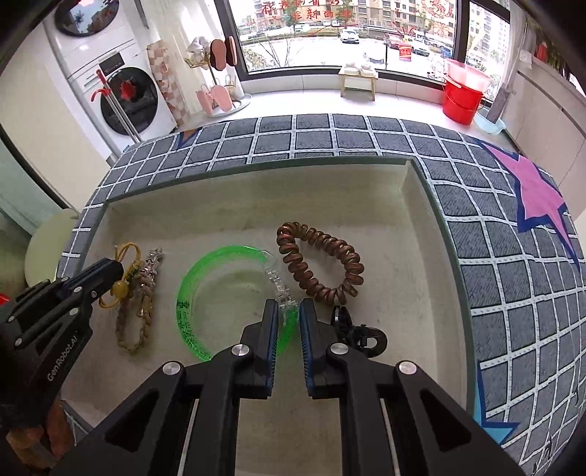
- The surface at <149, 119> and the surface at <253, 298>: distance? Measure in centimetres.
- roughly 164.1 cm
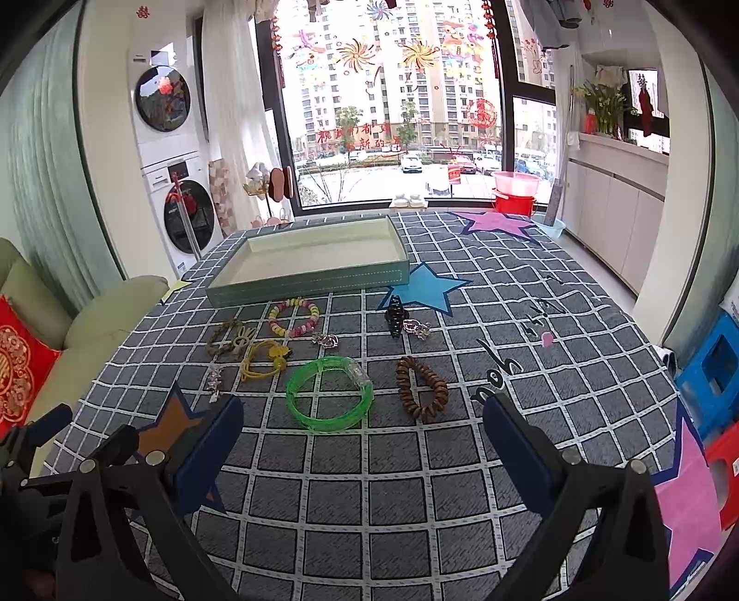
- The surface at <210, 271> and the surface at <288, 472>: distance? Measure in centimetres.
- roughly 44.9 cm
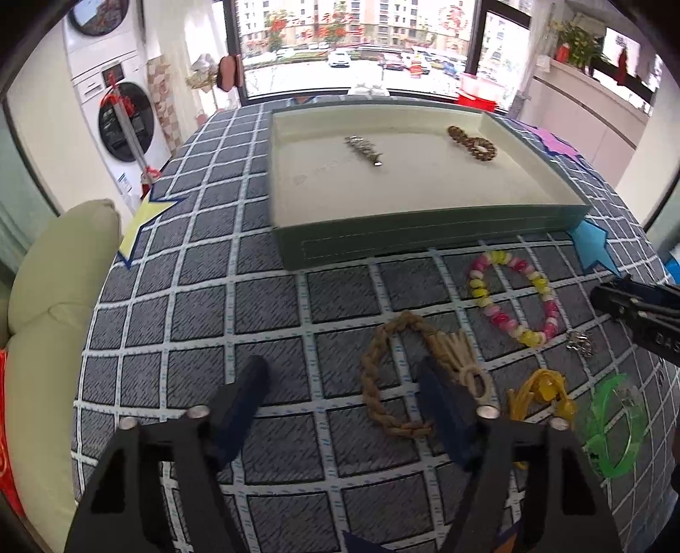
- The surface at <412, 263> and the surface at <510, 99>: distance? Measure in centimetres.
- roughly 234.4 cm
